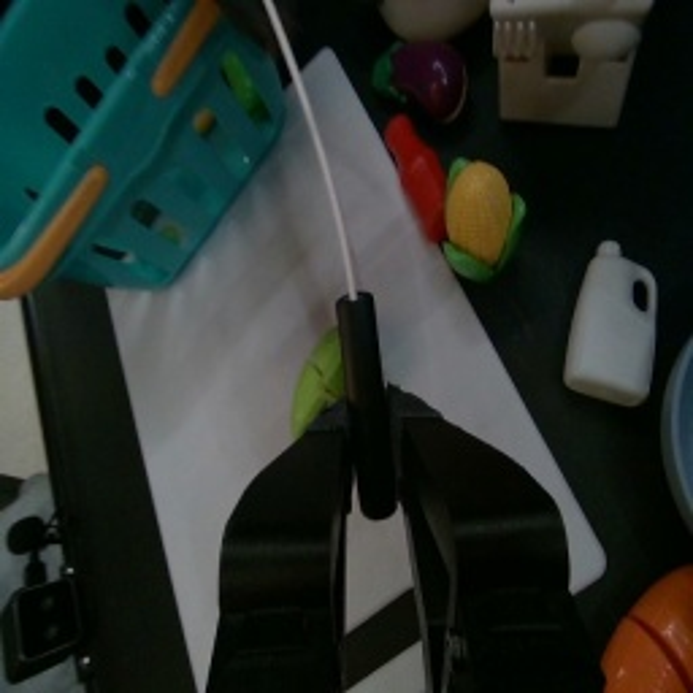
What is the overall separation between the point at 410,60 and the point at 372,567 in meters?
0.263

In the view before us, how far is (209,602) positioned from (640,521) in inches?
11.25

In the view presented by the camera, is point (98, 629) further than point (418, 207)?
Yes

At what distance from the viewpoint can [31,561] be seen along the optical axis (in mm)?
345

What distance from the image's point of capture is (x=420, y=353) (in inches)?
11.56

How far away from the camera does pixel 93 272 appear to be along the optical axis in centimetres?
30.7

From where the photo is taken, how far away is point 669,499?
226 mm

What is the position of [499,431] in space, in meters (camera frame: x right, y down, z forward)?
(0.096, 0.039, 0.264)

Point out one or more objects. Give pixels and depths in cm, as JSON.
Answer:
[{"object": "board", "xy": [234, 407], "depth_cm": 34.4}]

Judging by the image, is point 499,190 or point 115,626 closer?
point 499,190

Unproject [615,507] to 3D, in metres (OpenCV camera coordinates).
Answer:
(0.151, 0.067, 0.235)

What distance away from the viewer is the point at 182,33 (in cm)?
24.0

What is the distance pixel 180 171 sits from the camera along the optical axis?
30.9cm

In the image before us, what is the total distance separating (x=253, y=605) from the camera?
0.232 feet

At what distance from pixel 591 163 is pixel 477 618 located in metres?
0.281

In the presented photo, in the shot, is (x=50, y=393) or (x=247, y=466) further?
(x=50, y=393)

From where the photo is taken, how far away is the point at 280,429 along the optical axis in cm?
32.4

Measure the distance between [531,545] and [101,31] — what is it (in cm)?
43.1
